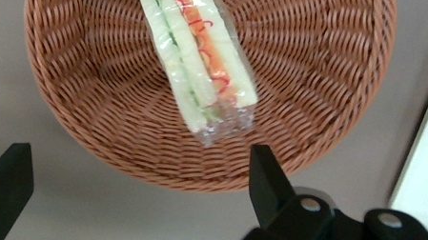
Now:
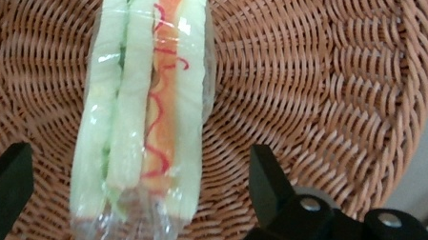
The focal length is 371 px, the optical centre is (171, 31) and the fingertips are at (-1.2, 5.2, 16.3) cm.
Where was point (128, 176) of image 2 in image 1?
[210, 97]
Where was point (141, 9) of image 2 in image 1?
[168, 5]
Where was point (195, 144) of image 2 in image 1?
[237, 63]
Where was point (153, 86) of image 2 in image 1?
[199, 45]
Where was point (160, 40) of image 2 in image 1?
[189, 17]
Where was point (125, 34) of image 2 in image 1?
[168, 25]
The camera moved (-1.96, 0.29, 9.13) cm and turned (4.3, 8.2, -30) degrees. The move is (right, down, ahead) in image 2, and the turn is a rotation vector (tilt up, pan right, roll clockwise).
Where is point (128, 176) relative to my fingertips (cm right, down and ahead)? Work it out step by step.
Same point in image 1: (210, 97)
Lens distortion: small
Without the rotation = (210, 97) rotated by (-4.3, -8.2, 30) degrees = (113, 122)
Shift in y = 122 - 176 = -54 px
Pixels from centre = 122 - 31 = 91 px
Depth = (focal length · move down - pixels from centre · move ahead) / shift = (371 · 0.29 - 91 · 9.13) / (-54) = (107.59 - 830.83) / (-54) = -723.24 / (-54) = 13.4 cm
Right of the camera = (x - centre x) · depth / focal length = (128 - 171) · 13.4 / 371 = -1.6 cm
Down from the camera = (y - centre y) · depth / focal length = (176 - 31) · 13.4 / 371 = 5.2 cm
Offset = (right, down, depth) - fingertips = (-1.6, 5.2, 13.4) - (-1.2, 5.2, 16.3) = (-0.4, 0.0, -2.9) cm
Would closing now pinch that exact spot? maybe
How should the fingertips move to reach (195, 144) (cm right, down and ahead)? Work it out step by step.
Same point in image 1: (237, 63)
Lens distortion: small
Without the rotation = (237, 63) rotated by (-4.3, -8.2, 30) degrees = (154, 105)
Shift in x = 154 - 195 = -41 px
Pixels from centre = 154 - 171 = -17 px
Depth = (focal length · move right - pixels from centre · move ahead) / shift = (371 · (-1.96) - (-17) · 9.13) / (-41) = (-727.16 - (-155.21)) / (-41) = -571.95 / (-41) = 14.0 cm
Right of the camera = (x - centre x) · depth / focal length = (195 - 171) · 14.0 / 371 = 0.9 cm
Down from the camera = (y - centre y) · depth / focal length = (144 - 31) · 14.0 / 371 = 4.3 cm
Offset = (right, down, depth) - fingertips = (0.9, 4.3, 14.0) - (-1.2, 5.2, 16.3) = (2.1, -0.9, -2.3) cm
Would closing now pinch that exact spot? maybe
